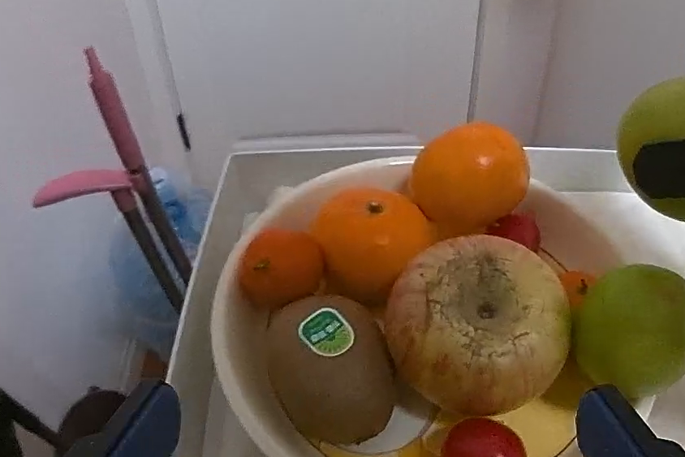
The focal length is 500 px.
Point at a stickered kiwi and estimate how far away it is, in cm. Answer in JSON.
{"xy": [329, 370], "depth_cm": 17.7}
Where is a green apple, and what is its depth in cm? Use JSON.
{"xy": [636, 330], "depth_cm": 15.4}
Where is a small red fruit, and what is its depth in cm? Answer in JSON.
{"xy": [482, 455], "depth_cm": 16.3}
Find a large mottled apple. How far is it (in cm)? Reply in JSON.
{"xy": [478, 325], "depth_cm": 16.7}
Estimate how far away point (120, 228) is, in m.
0.816
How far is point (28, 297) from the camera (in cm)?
63.9
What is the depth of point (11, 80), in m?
0.577
